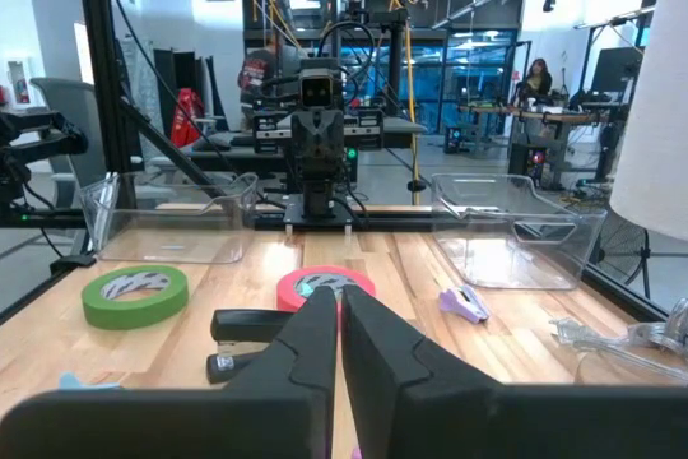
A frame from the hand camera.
<question>If someone looked at this image through the back of the sheet, on which side of the green tape roll would they see the pink stapler, left or right?</question>
<answer>left</answer>
<question>If this photo were rotated a full 360 degrees, would the pink stapler end up to the right or left of the green tape roll?</question>
<answer>right</answer>
